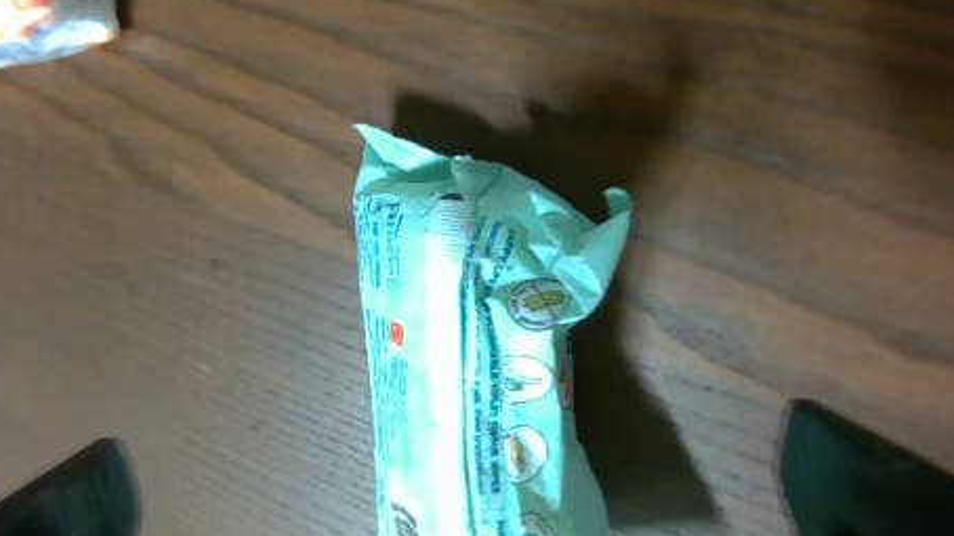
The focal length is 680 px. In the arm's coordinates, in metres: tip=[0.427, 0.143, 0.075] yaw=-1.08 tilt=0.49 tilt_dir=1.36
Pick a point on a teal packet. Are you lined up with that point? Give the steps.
Teal packet: pixel (486, 261)
Going straight down, the gripper lands at: (518, 381)
Error right in the picture ≈ -0.007 m
Error up in the picture ≈ 0.024 m
Picture right, in the arm's axes = (cos(yaw), sin(yaw)) = (cos(-1.08), sin(-1.08)) = (0.471, -0.882)
Picture up, in the arm's axes = (-sin(yaw), cos(yaw)) = (0.882, 0.471)
Move = error right · picture right + error up · picture up = -0.007 · (0.471, -0.882) + 0.024 · (0.882, 0.471) = (0.018, 0.017) m
Target = tip + move = (0.427, 0.143) + (0.018, 0.017) = (0.445, 0.160) m
Length of the move = √(0.018² + 0.017²) = 0.025 m
Lined up (within 0.02 m)? 0.025 ≥ 0.02, so no
